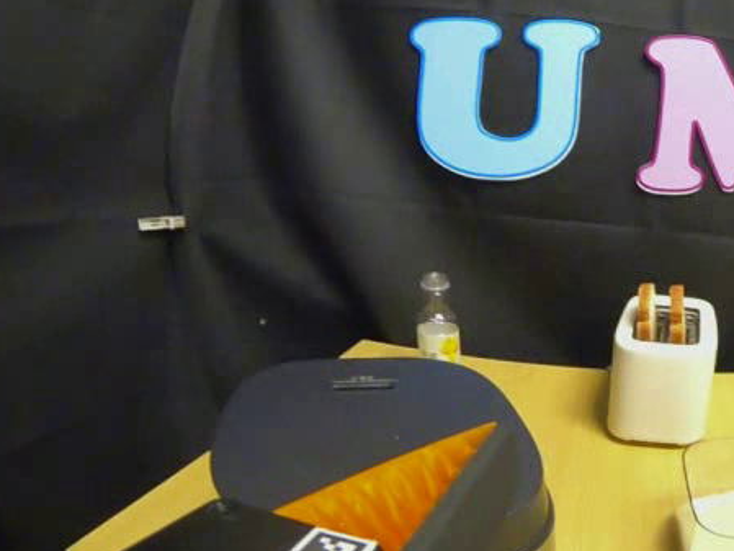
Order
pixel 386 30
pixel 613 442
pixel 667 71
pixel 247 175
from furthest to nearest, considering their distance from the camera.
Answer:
1. pixel 247 175
2. pixel 386 30
3. pixel 667 71
4. pixel 613 442

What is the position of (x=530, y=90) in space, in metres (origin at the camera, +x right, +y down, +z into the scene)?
(0.258, -0.350, 0.790)

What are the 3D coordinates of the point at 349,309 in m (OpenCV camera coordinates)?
(-0.038, 0.075, 1.036)

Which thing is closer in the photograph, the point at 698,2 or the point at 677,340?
the point at 677,340

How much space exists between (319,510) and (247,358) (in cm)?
103.2

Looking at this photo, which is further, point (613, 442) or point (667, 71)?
point (667, 71)

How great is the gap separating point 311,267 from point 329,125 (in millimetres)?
304

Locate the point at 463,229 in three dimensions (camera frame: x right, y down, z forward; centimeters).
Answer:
(16.8, -9.0, 89.6)

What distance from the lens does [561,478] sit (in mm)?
536

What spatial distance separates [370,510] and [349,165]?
862 millimetres

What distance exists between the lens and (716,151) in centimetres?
67.1

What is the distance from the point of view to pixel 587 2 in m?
0.713

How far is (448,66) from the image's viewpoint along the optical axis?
843 millimetres

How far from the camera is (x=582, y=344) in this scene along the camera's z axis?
0.859 m

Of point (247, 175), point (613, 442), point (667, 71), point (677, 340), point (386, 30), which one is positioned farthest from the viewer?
point (247, 175)

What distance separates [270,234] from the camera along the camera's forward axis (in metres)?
1.048

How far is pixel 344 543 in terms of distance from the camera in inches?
3.95

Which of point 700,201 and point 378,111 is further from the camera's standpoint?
point 378,111

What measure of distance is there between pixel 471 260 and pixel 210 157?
589mm

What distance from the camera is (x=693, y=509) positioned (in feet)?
1.283

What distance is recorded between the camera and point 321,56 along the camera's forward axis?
92.3 cm

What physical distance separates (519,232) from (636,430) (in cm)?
43.1

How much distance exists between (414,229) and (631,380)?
496 mm
